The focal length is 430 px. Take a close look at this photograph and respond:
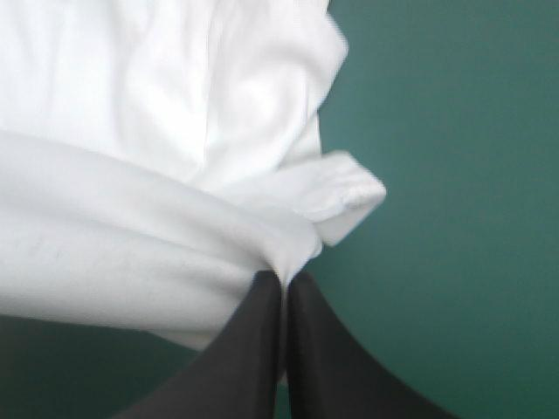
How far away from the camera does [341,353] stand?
7.8 centimetres

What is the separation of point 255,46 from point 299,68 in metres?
0.027

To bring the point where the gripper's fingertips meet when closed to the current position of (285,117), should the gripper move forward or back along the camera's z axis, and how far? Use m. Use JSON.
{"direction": "forward", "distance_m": 0.109}

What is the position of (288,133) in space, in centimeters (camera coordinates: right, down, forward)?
(0.6, -3.0, 22.9)

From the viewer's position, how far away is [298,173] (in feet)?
0.747

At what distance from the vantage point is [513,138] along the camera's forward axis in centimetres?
24.8

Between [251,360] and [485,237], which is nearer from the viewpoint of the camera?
[251,360]

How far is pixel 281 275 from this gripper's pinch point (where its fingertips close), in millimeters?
11

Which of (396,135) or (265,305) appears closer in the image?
(265,305)

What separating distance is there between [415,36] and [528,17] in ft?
0.215

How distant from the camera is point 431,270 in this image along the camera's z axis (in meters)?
0.246

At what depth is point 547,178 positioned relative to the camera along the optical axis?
0.246m

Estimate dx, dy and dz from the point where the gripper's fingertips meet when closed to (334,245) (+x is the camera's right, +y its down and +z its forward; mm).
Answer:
(31, 0, 124)

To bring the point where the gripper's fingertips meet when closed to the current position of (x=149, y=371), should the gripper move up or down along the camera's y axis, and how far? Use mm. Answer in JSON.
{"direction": "down", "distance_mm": 69}

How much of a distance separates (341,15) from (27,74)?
17.9 cm

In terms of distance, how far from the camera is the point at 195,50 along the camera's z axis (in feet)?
0.807

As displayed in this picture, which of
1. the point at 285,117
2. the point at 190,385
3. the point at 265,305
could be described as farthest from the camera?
the point at 285,117

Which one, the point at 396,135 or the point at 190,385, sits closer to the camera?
the point at 190,385

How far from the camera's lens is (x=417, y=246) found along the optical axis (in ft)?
0.809

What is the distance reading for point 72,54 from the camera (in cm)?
24.5

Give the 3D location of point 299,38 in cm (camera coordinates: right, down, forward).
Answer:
(1.2, -8.3, 23.9)

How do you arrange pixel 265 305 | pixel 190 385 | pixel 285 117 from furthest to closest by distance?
pixel 285 117, pixel 265 305, pixel 190 385

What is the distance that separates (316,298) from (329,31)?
184 millimetres

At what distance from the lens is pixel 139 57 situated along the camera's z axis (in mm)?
242

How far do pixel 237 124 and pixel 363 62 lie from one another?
8.3cm

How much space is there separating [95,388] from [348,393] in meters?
0.224

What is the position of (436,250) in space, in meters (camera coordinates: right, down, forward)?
(0.090, 0.034, 0.246)
